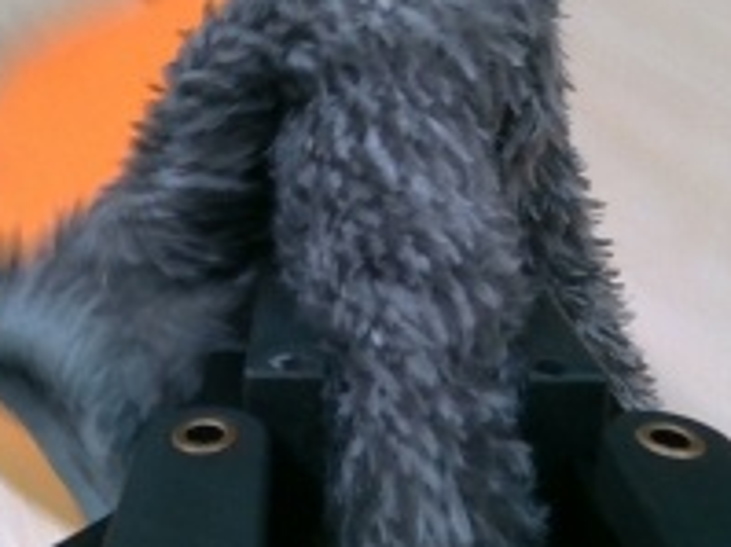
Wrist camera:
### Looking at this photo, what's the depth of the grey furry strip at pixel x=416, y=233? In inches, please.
3.0 inches

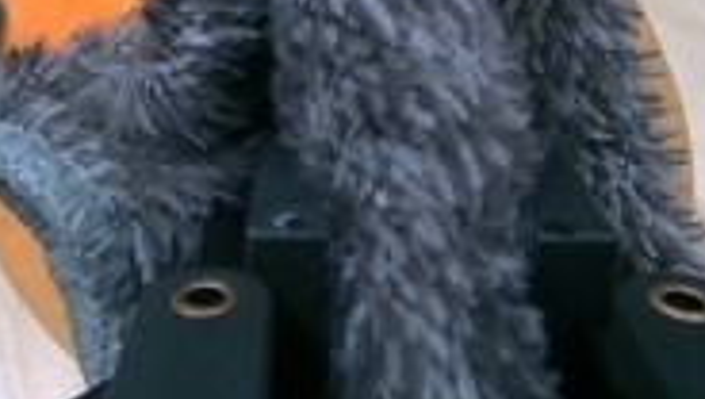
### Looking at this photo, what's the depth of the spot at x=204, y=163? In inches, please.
3.6 inches

